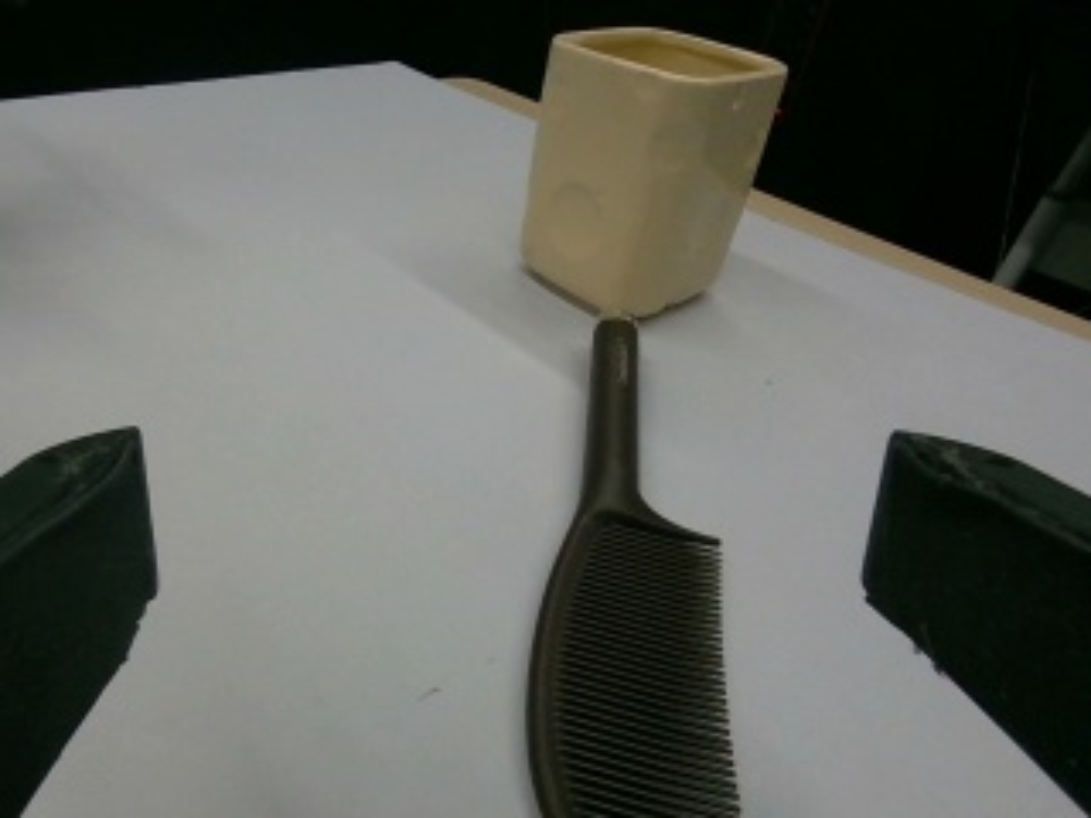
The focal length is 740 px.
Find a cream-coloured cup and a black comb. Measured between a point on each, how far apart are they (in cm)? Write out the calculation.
Cream-coloured cup: at (659, 97), depth ≈ 28.0 cm
Black comb: at (629, 741), depth ≈ 17.7 cm
Offset in the image plane ≈ 20.1 cm
Depth offset = 28.0 - 17.7 = 10.3 cm
Straight-line distance = sqrt(offset in the image plane^2 + depth offset^2) = sqrt(20.1^2 + 10.3^2) = 22.6 cm
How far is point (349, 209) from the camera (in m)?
0.42
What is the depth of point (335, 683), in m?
0.19
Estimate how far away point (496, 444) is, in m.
0.27
